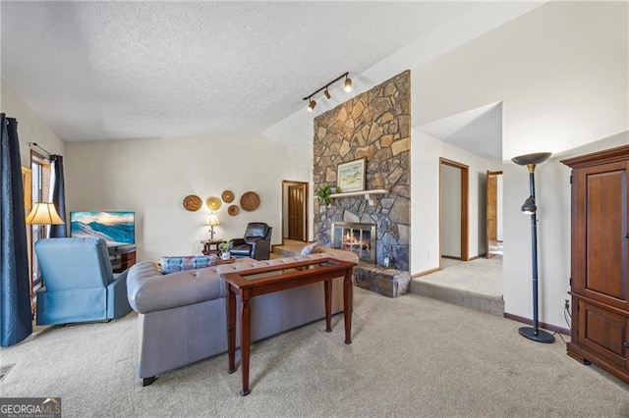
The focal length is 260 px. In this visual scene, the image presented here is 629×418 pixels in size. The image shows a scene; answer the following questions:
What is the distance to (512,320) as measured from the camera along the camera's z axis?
2.83m

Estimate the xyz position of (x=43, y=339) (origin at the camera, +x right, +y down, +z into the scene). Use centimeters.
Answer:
(-256, 124, 241)

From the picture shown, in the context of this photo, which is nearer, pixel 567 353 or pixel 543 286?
pixel 567 353

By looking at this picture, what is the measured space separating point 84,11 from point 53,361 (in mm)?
2764

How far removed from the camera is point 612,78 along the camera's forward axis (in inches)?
86.9

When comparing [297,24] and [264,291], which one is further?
[297,24]

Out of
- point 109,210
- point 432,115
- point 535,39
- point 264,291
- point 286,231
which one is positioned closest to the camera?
point 264,291

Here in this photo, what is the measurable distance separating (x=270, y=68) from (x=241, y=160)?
3633mm

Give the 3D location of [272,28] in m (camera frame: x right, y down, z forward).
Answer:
(-0.41, -1.76, 2.48)

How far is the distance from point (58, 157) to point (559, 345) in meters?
6.93

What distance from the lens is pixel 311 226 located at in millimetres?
7883

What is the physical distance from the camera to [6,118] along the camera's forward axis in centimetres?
248

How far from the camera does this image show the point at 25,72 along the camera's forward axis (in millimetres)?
2566

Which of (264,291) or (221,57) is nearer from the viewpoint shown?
(264,291)

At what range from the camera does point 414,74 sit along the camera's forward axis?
3811 mm

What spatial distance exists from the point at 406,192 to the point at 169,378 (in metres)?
3.49

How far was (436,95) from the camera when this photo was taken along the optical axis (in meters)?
3.54

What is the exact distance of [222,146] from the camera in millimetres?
6320

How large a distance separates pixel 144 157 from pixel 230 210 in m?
2.13

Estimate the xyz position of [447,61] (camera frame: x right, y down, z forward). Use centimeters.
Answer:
(178, -197, 341)

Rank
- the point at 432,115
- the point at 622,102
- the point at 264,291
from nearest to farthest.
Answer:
the point at 264,291 → the point at 622,102 → the point at 432,115

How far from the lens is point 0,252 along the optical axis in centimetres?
227

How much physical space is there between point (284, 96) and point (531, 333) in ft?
14.4
